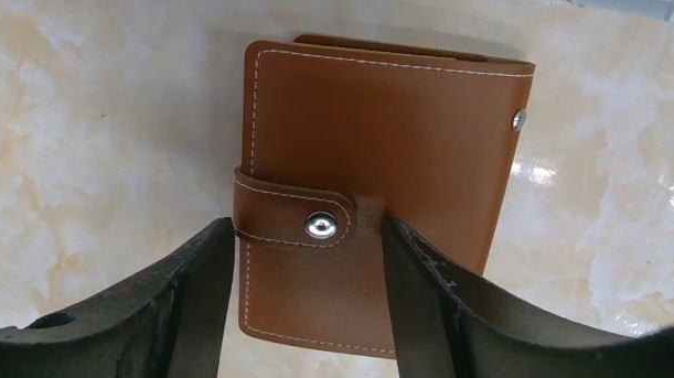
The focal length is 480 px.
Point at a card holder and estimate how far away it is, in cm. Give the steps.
Location: (383, 121)
Endpoints: (235, 182), (498, 214)
Size in pixels = √((498 − 235)² + (214 − 182)²) = 265 px
True size ≈ 7.9 cm
Depth = focal length × true size ÷ size in pixels = 480 × 7.9 ÷ 265 = 14.3 cm
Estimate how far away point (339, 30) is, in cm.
14.2
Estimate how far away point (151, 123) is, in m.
0.156
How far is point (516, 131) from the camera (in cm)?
13.5
